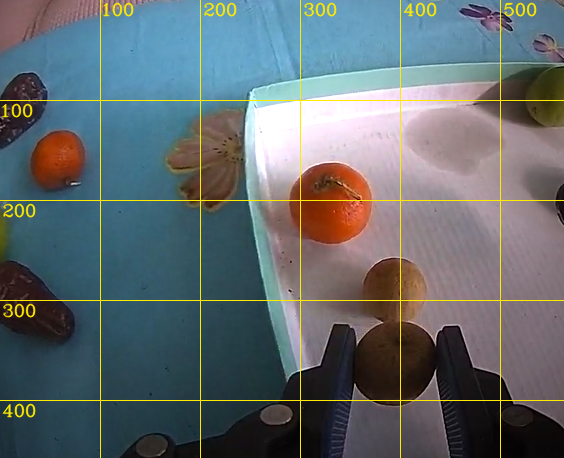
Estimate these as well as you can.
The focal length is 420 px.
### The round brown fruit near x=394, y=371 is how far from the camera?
Its depth is about 10.6 cm.

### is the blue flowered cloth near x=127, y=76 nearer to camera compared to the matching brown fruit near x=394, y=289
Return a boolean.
False

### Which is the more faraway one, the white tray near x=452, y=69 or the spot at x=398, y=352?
The white tray near x=452, y=69 is more distant.

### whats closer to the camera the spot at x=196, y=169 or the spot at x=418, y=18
It's the spot at x=196, y=169.

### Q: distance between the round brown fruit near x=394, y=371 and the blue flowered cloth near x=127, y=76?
Approximately 26.7 cm.

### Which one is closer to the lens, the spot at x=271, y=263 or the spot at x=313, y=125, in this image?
Pretty sure it's the spot at x=271, y=263.

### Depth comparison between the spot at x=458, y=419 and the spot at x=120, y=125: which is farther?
The spot at x=120, y=125 is the farther one.

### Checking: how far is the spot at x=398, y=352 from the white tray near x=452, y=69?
Roughly 17.8 cm in a straight line.

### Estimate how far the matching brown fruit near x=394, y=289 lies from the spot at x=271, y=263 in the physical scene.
They're about 5.0 cm apart.

